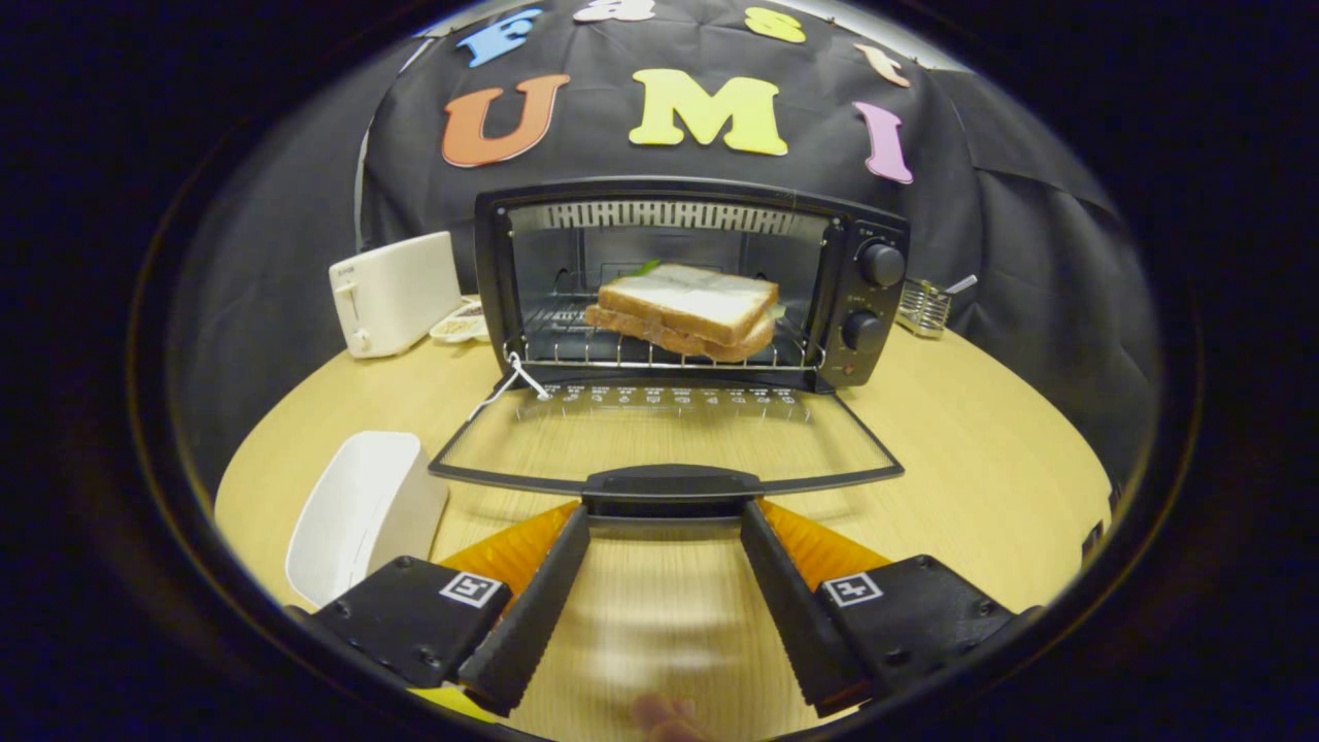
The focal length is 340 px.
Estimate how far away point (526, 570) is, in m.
0.09
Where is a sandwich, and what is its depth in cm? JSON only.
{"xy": [688, 307], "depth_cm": 20.9}
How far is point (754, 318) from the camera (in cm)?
21.1
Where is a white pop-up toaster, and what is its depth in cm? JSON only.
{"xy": [396, 281], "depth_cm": 30.0}
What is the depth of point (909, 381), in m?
0.33
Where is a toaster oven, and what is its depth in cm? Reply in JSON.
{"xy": [656, 431], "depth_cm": 24.7}
